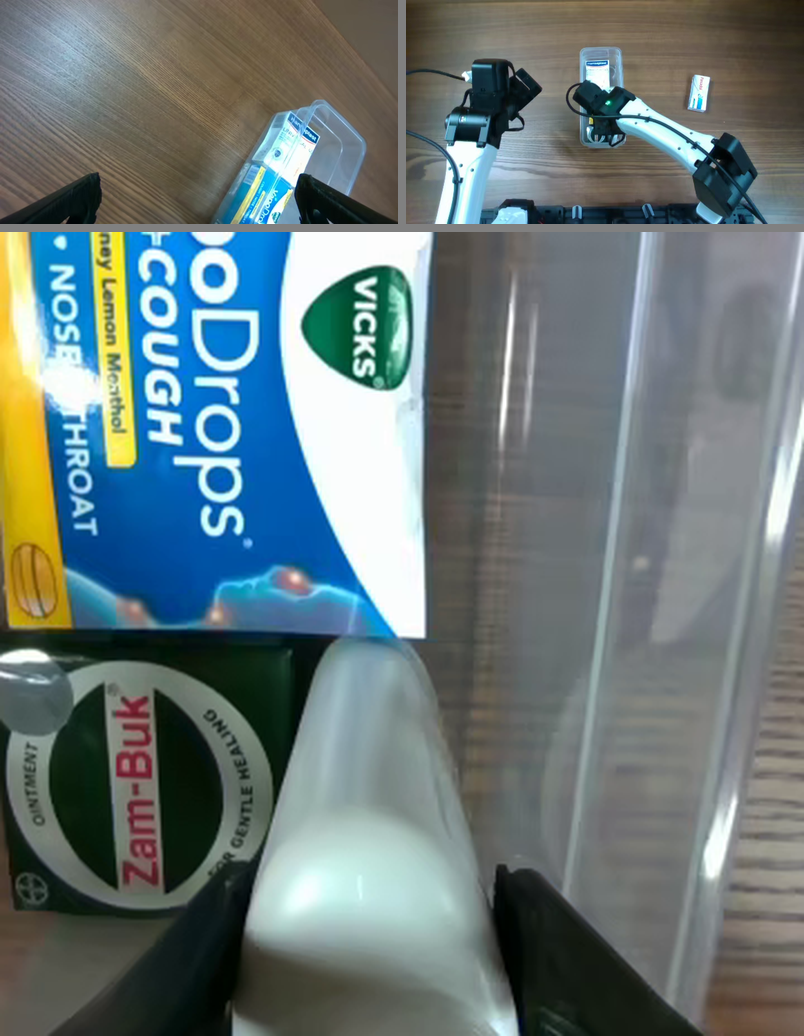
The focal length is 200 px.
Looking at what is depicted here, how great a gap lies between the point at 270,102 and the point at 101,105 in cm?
29.6

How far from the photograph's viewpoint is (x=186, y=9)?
1.143 feet

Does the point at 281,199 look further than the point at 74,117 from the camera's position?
Yes

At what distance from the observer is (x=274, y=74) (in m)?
0.403

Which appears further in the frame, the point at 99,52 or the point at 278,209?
the point at 278,209

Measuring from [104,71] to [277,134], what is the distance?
0.289 metres

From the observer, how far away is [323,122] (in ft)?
1.248

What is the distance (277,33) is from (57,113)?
416 mm

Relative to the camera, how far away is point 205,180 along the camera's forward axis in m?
0.333

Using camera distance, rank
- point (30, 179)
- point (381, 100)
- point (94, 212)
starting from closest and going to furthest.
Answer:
1. point (94, 212)
2. point (30, 179)
3. point (381, 100)

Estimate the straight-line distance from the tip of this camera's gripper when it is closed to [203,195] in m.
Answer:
0.256

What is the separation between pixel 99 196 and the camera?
0.096 m

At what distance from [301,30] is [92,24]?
0.411 meters

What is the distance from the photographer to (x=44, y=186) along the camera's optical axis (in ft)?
0.847

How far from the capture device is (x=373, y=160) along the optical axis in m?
0.486

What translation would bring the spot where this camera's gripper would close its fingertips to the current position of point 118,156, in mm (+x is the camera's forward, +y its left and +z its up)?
(196, 116, -31)

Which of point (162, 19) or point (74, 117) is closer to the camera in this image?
point (74, 117)

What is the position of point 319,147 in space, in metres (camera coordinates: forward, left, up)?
(0.421, -0.251, -0.073)

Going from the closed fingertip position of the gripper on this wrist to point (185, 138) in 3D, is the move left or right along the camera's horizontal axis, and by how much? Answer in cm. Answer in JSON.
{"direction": "left", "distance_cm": 2.3}

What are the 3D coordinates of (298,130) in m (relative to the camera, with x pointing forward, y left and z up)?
(0.347, -0.171, -0.031)

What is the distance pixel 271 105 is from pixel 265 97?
2.0 centimetres

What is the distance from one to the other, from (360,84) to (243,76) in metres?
0.335

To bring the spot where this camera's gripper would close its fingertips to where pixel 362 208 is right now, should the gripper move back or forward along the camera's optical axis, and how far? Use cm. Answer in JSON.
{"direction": "back", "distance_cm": 3.3}

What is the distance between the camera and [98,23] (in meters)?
0.297

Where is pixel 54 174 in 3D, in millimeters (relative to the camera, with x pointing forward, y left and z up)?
(263, 190, -82)

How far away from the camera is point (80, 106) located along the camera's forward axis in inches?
11.00

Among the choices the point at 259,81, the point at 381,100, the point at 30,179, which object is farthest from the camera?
the point at 381,100
